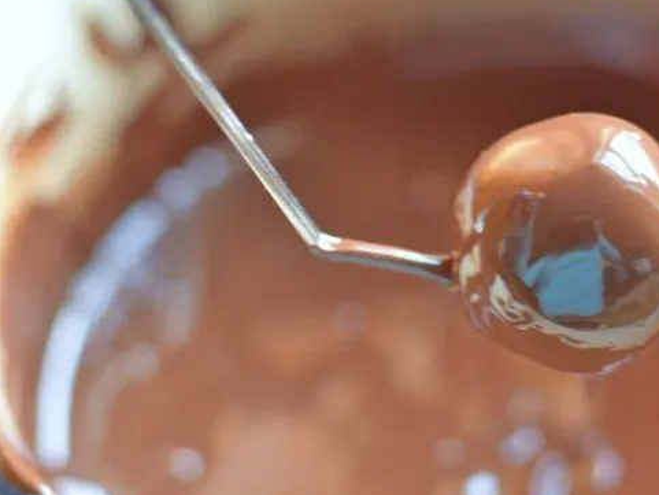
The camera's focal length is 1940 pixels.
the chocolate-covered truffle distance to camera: 0.23 m
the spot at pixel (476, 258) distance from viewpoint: 0.24 m
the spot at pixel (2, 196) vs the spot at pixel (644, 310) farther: the spot at pixel (2, 196)
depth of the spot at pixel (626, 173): 0.23 m
